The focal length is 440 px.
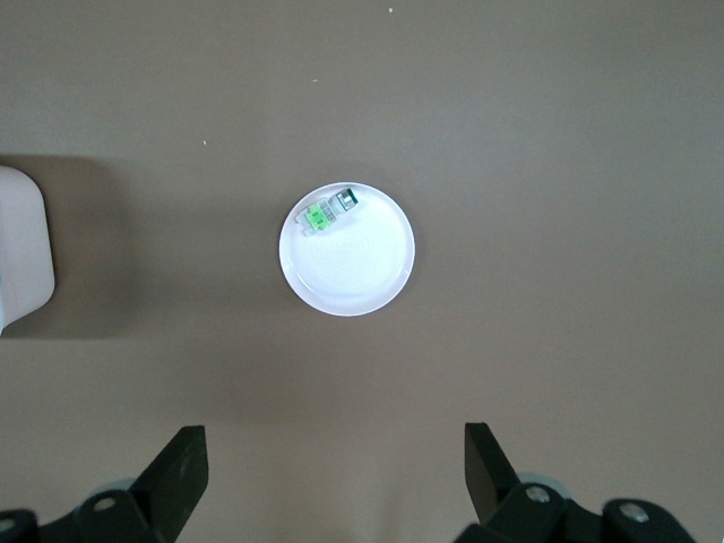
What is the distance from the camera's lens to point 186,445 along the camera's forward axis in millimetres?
134

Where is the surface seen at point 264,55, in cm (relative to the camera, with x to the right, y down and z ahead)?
(-12.9, -28.0, 56.0)

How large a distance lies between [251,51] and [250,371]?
1.452 ft

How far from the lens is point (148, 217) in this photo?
602 millimetres

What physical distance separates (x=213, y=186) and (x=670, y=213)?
63.6cm

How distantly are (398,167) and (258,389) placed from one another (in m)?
0.385

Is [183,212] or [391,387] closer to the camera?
[183,212]

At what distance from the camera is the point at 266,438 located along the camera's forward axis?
0.676 meters

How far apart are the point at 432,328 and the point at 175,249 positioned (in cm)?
38.3

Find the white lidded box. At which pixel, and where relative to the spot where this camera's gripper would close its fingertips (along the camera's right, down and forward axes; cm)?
(23, 250), offset (-41.4, -8.8, 37.6)

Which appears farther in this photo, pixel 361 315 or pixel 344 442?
pixel 344 442

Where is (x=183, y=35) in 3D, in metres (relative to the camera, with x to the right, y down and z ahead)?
(-0.230, -0.303, 0.553)

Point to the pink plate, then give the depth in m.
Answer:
[352, 273], 0.620 m

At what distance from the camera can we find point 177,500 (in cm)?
12.6

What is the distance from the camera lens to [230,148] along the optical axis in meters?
0.584

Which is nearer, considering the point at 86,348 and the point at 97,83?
the point at 97,83

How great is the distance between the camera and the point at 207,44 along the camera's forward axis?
0.556 metres

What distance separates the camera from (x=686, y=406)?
0.673 m

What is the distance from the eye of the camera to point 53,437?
672mm
